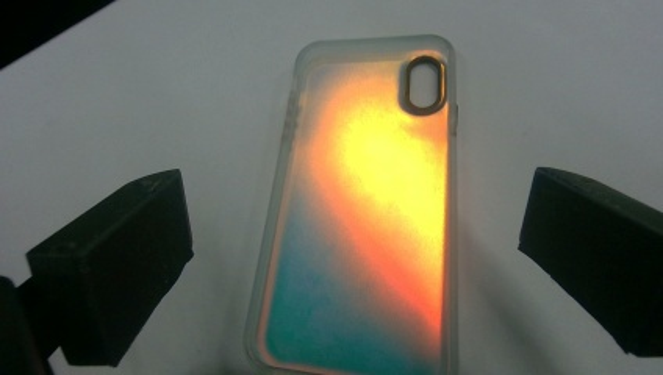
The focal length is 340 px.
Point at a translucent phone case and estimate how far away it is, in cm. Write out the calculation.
Position in the image: (368, 211)
Endpoints: (269, 205), (455, 205)
Size in pixels = 455 − 269 = 186 px
Actual size ≈ 7.8 cm
Distance from the camera = focal length × actual size / size in pixels = 340 × 7.8 / 186 = 14.3 cm
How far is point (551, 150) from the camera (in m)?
0.14
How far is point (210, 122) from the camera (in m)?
0.17
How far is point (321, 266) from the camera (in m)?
0.14
